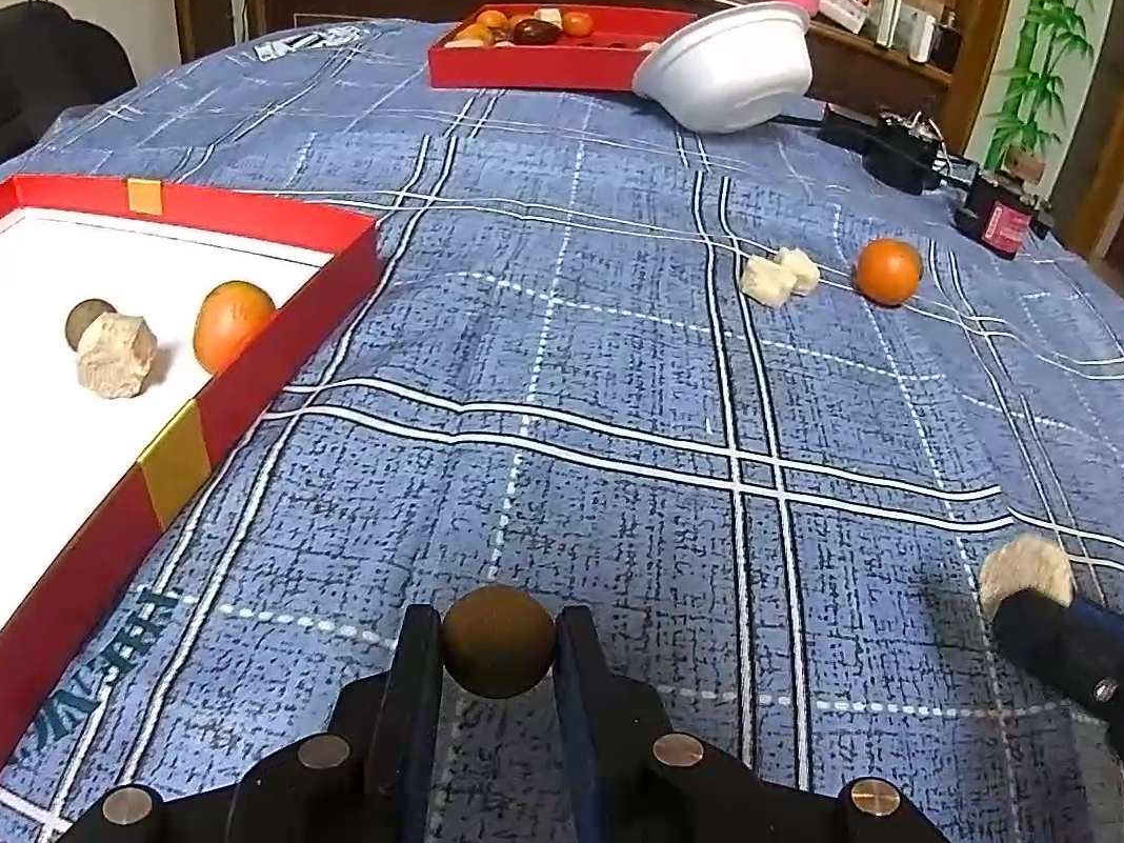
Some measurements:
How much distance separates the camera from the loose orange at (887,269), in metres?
0.262 m
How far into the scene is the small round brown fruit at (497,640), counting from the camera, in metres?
0.109 m
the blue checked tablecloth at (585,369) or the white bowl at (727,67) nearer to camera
The blue checked tablecloth
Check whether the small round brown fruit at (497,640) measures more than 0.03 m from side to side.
No
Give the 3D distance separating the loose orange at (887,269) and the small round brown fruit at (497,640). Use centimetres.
27.8 cm
